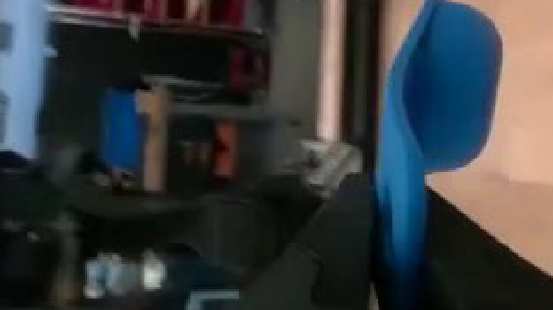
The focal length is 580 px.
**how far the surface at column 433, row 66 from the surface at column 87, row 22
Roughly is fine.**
182 inches.

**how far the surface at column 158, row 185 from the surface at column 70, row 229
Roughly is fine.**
91 inches.

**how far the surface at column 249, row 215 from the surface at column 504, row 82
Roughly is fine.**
10 inches.

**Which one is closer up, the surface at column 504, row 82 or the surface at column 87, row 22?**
The surface at column 504, row 82.

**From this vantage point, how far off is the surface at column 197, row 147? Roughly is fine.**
153 inches.

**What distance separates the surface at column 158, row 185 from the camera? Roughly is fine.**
103 inches.

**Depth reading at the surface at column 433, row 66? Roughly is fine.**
4 inches.

